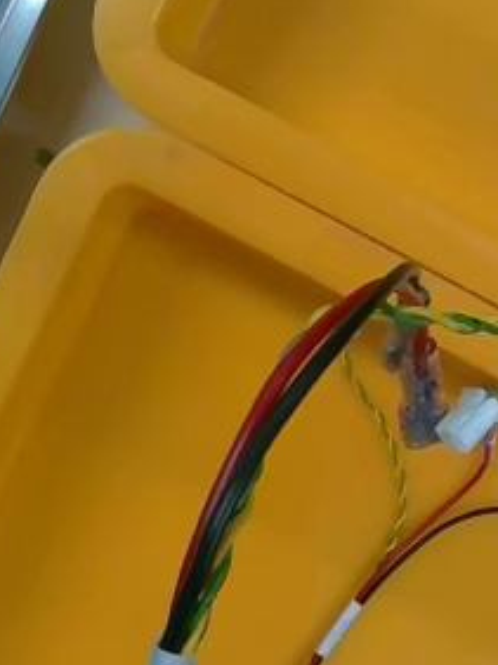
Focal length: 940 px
Would you say point x=69, y=81 sits under 60 centimeters away from the camera? Answer yes or no.
yes
Say how far point x=270, y=472 is from point x=69, y=317. Answer in cm. Roughly is fine.
9 centimeters
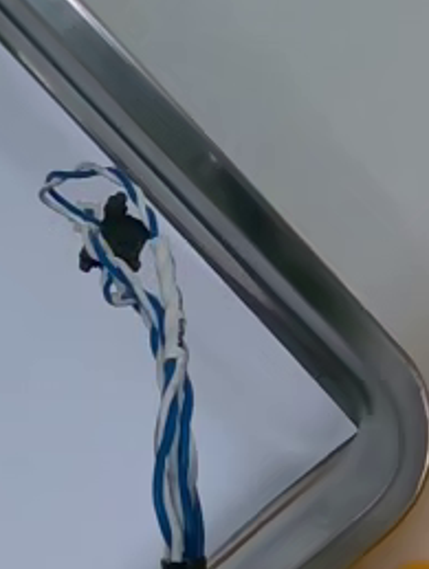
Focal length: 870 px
Would you say the tray near x=243, y=253 sits under 52 centimeters away from the camera? Answer yes or no.
yes
Say how far the tray near x=243, y=253 is from point x=75, y=82. Answer in cm. Roughly is fine.
7 centimeters
